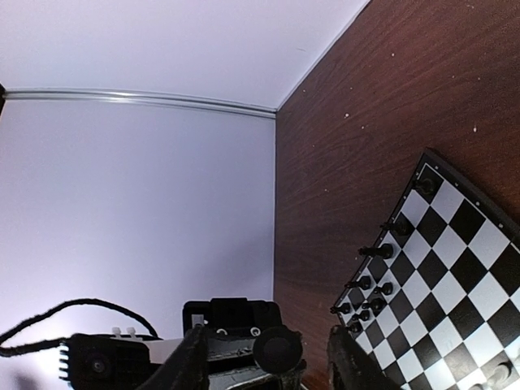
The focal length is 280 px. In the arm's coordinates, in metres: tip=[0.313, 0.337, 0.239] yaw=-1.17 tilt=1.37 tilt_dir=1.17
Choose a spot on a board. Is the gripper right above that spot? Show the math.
Board: pixel (447, 327)
Spot straight below the gripper: (268, 340)
Error right in the picture ≈ -0.081 m, after correcting for the viewing angle (in raw pixels, the point is right of the landing spot)
Error up in the picture ≈ -0.032 m, after correcting for the viewing angle (in raw pixels, the point is above the landing spot)
Picture right, in the arm's axes = (cos(yaw), sin(yaw)) = (cos(-1.17), sin(-1.17)) = (0.390, -0.921)
Picture up, in the arm's axes = (-sin(yaw), cos(yaw)) = (0.921, 0.390)
Move = error right × picture right + error up × picture up = -0.081 × (0.390, -0.921) + (-0.032) × (0.921, 0.390) = (-0.061, 0.062) m
Goal = tip + move = (0.313, 0.337) + (-0.061, 0.062) = (0.252, 0.399) m
Distance to move = √((-0.061)² + 0.062²) = 0.087 m
Lined up (within 0.02 m)? 0.087 ≥ 0.02, so no
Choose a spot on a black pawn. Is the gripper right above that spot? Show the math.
Black pawn: pixel (385, 251)
Spot straight below the gripper: (268, 340)
Error right in the picture ≈ -0.155 m, after correcting for the viewing angle (in raw pixels, the point is right of the landing spot)
Error up in the picture ≈ 0.059 m
Picture right, in the arm's axes = (cos(yaw), sin(yaw)) = (cos(-1.17), sin(-1.17)) = (0.390, -0.921)
Picture up, in the arm's axes = (-sin(yaw), cos(yaw)) = (0.921, 0.390)
Move = error right × picture right + error up × picture up = -0.155 × (0.390, -0.921) + 0.059 × (0.921, 0.390) = (-0.006, 0.166) m
Goal = tip + move = (0.313, 0.337) + (-0.006, 0.166) = (0.307, 0.503) m
Distance to move = √((-0.006)² + 0.166²) = 0.166 m
Lined up (within 0.02 m)? 0.166 ≥ 0.02, so no
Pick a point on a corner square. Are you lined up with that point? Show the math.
Corner square: pixel (468, 219)
Spot straight below the gripper: (268, 340)
Error right in the picture ≈ -0.040 m, after correcting for the viewing angle (in raw pixels, the point is right of the landing spot)
Error up in the picture ≈ 0.066 m
Picture right, in the arm's axes = (cos(yaw), sin(yaw)) = (cos(-1.17), sin(-1.17)) = (0.390, -0.921)
Picture up, in the arm's axes = (-sin(yaw), cos(yaw)) = (0.921, 0.390)
Move = error right × picture right + error up × picture up = -0.040 × (0.390, -0.921) + 0.066 × (0.921, 0.390) = (0.045, 0.063) m
Goal = tip + move = (0.313, 0.337) + (0.045, 0.063) = (0.358, 0.400) m
Distance to move = √(0.045² + 0.063²) = 0.077 m
Lined up (within 0.02 m)? 0.077 ≥ 0.02, so no
